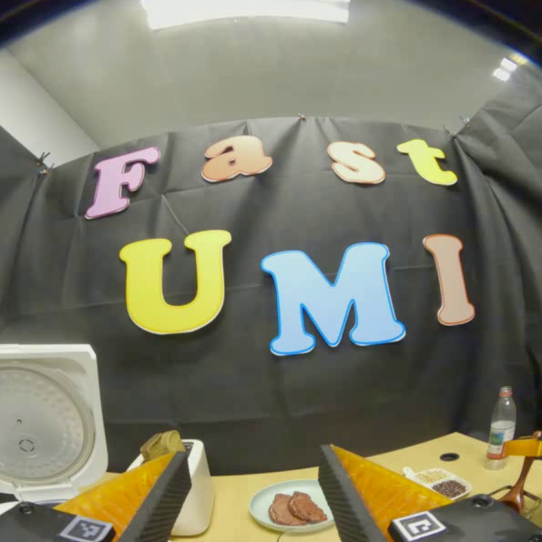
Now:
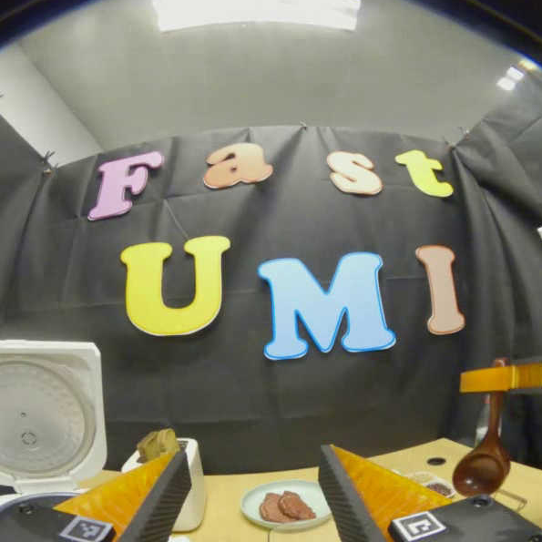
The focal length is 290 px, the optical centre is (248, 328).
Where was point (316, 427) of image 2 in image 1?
[323, 425]
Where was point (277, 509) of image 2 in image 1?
[287, 511]
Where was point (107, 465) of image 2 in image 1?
[110, 469]
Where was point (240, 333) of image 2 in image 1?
[244, 329]
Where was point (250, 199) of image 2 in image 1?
[251, 192]
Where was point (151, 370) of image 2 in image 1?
[155, 369]
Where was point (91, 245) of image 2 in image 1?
[89, 244]
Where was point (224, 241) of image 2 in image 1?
[225, 235]
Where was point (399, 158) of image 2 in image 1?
[401, 147]
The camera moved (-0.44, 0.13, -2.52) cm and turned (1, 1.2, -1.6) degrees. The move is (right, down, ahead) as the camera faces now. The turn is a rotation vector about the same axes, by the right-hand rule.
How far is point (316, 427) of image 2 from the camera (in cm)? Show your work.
Match in image 1: (323, 425)
Lens distortion: too large to triangulate
Estimated depth: about 77.4 cm
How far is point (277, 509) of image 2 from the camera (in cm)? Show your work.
Match in image 1: (287, 511)
Lens distortion: too large to triangulate
Estimated depth: about 51.3 cm
